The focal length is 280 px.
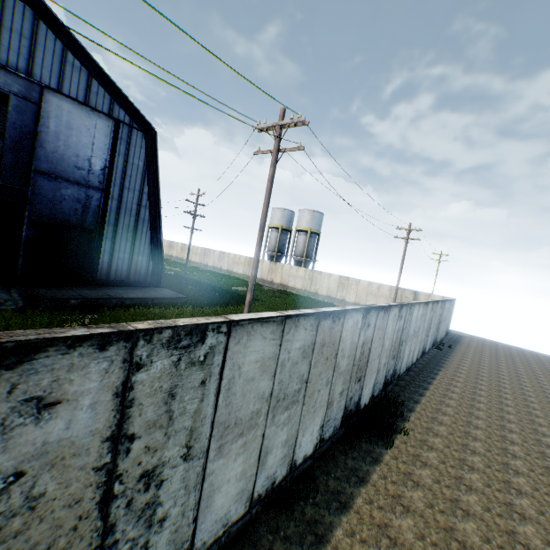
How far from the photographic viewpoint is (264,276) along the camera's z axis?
1621 inches

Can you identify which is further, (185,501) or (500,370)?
(500,370)

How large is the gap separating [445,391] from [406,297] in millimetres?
17680

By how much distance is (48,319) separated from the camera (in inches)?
495

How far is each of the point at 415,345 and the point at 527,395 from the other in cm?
633

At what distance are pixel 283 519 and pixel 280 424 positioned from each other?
70.4 inches

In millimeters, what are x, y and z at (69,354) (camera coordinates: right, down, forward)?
(-1644, 640, 2295)

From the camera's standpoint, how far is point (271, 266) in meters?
40.5

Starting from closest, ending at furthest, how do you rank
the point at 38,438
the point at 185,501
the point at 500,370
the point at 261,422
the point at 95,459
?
1. the point at 38,438
2. the point at 95,459
3. the point at 185,501
4. the point at 261,422
5. the point at 500,370

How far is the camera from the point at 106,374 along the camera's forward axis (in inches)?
101

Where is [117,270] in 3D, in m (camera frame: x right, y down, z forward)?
(-10.76, -0.29, 19.50)

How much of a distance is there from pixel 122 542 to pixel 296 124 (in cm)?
1061

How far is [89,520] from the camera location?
8.81ft

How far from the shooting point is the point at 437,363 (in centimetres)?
1741

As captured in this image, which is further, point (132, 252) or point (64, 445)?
point (132, 252)

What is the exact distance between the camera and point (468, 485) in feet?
23.0

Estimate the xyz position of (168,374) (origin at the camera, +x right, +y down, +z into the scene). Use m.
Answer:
(-1.14, 1.07, 3.07)

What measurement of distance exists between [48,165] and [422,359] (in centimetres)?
2402

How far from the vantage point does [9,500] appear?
7.12ft

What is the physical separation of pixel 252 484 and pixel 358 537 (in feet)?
7.43

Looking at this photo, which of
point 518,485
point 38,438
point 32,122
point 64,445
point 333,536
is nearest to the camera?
point 38,438

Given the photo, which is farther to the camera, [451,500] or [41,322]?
[41,322]

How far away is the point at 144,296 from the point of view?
711 inches
